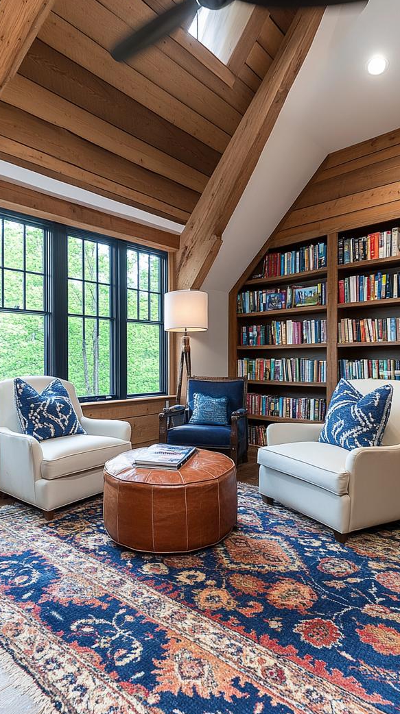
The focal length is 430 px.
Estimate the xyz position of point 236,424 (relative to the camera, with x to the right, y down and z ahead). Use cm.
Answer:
(32, 59, 372)

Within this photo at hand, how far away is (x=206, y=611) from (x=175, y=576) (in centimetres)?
31

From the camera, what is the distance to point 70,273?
4.03 meters

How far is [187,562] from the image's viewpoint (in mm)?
2160

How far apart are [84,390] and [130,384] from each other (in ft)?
1.77

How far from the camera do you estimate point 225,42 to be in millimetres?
3381

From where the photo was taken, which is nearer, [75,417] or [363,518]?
[363,518]

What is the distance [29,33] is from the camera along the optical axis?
2250 mm

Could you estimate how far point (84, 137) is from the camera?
331 centimetres

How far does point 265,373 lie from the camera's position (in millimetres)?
4833

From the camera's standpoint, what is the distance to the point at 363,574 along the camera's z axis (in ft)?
6.74

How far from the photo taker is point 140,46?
7.47 feet

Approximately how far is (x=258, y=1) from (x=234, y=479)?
8.09 ft

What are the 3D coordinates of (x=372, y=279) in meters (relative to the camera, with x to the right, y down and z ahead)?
(1.61, -0.71, 3.96)

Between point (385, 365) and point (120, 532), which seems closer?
point (120, 532)

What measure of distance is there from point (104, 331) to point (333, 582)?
3.13 m

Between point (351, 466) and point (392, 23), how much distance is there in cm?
303

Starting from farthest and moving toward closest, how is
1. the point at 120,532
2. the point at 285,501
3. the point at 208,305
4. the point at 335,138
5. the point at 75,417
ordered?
the point at 208,305
the point at 335,138
the point at 75,417
the point at 285,501
the point at 120,532

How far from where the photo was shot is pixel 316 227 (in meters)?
4.38

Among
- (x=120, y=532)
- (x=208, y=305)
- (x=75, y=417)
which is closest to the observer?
(x=120, y=532)

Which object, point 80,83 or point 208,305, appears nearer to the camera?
point 80,83

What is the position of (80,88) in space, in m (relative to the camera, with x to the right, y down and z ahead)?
(-0.83, -1.88, 3.05)

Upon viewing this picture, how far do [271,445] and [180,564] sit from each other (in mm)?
1315
